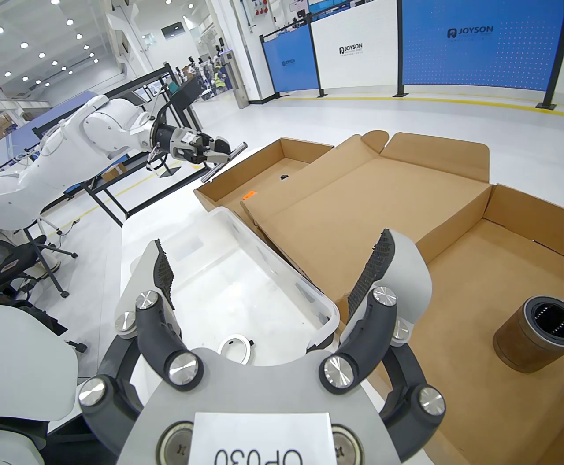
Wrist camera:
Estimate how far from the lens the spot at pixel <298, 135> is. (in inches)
From the lens, the spot at pixel <298, 135> is about 100.1 in away.
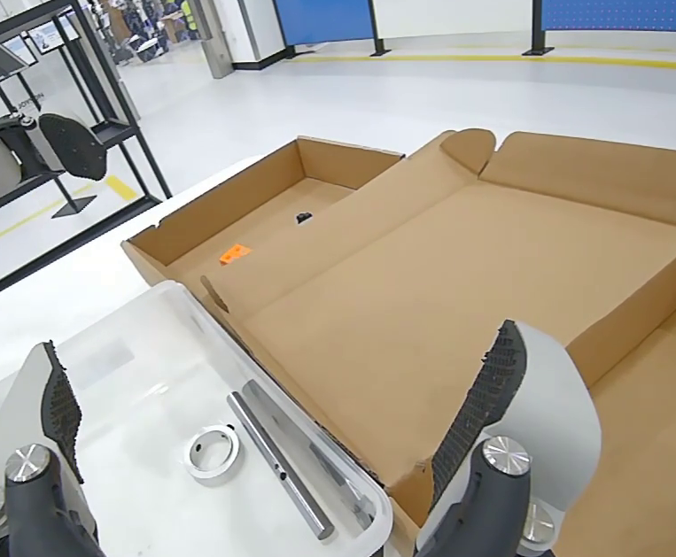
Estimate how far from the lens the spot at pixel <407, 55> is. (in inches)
From the lens, the spot at pixel <407, 55> is about 134.7 in away.
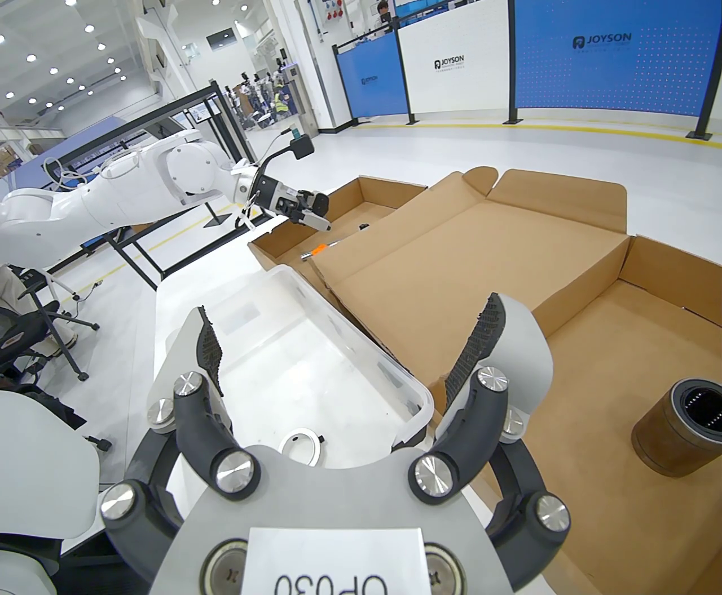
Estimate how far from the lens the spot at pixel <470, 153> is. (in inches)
From the lens, the spot at pixel <470, 153> is about 88.1 in away.
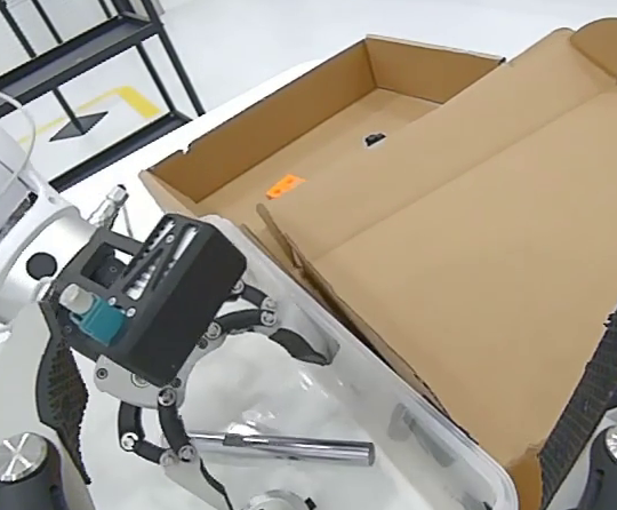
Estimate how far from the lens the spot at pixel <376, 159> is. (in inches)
From the lens, the spot at pixel <376, 159> is about 17.5 in away.
